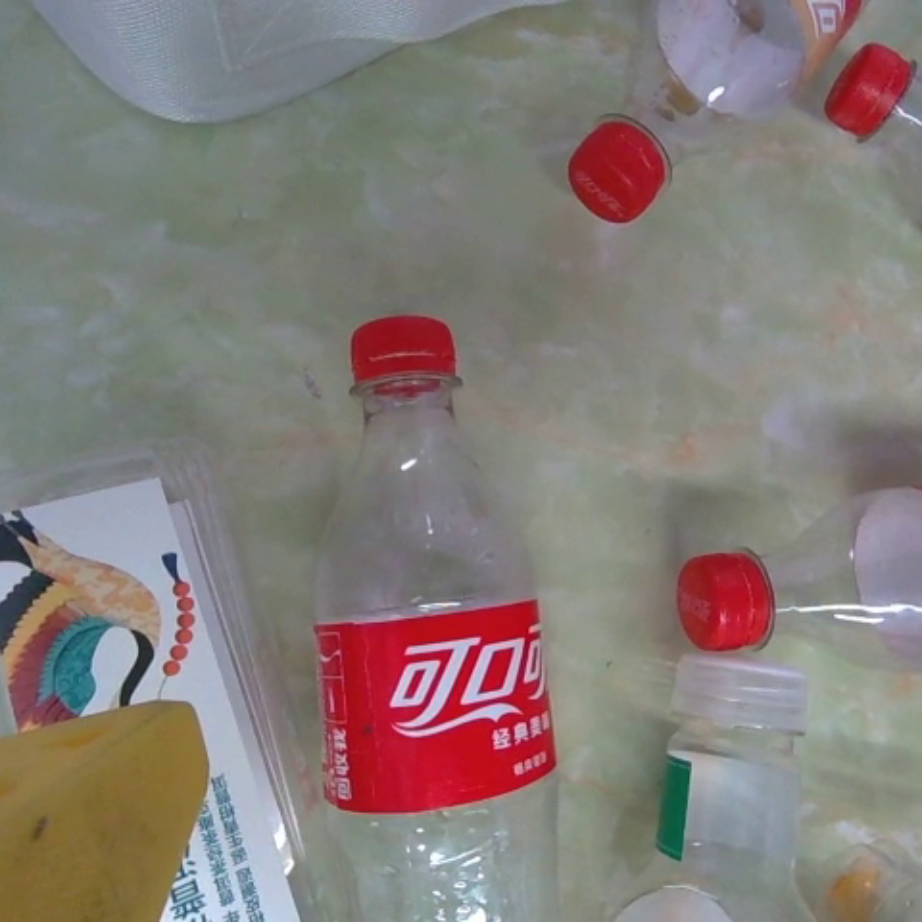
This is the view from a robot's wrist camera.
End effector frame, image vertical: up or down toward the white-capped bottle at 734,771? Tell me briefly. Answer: Should be down.
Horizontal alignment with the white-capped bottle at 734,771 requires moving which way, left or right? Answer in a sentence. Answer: It's right for the white-capped bottle at 734,771.
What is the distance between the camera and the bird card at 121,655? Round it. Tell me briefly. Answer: Maybe 6 inches.
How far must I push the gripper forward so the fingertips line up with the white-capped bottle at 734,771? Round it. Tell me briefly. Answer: 3 inches along the approach axis.
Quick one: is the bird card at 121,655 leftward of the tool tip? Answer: yes
